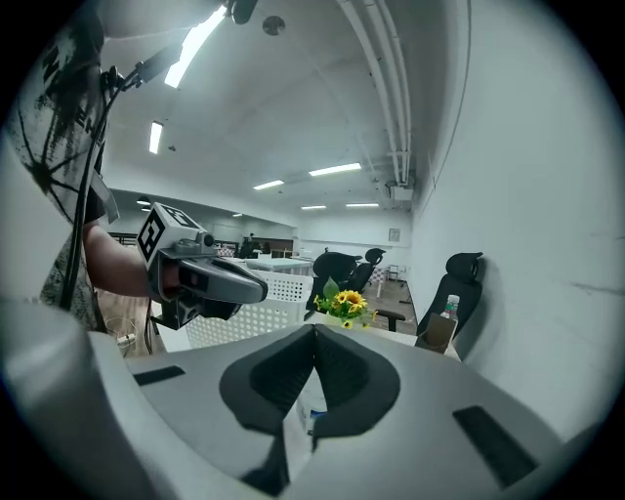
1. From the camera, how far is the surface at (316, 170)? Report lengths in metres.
roughly 3.186 m
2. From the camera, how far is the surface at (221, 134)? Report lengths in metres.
roughly 2.767 m
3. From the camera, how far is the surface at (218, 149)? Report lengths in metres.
roughly 3.367 m
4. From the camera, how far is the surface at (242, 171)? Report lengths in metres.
roughly 4.586 m
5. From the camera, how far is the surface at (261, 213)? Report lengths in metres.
roughly 5.780 m
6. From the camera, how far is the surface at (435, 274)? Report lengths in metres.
roughly 1.604 m
